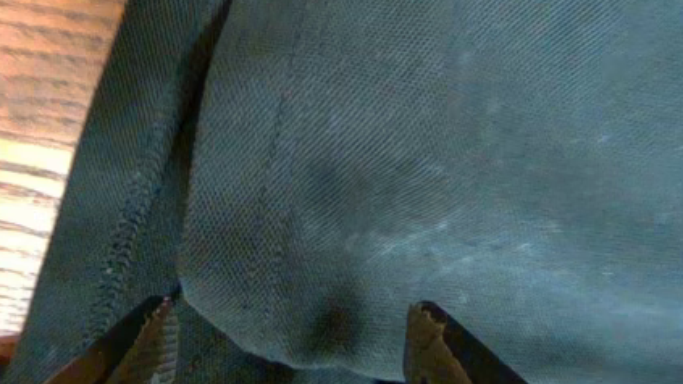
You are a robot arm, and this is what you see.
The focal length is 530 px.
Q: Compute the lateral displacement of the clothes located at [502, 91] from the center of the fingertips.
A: right 5 centimetres
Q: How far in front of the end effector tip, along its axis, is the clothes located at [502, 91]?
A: approximately 4 centimetres
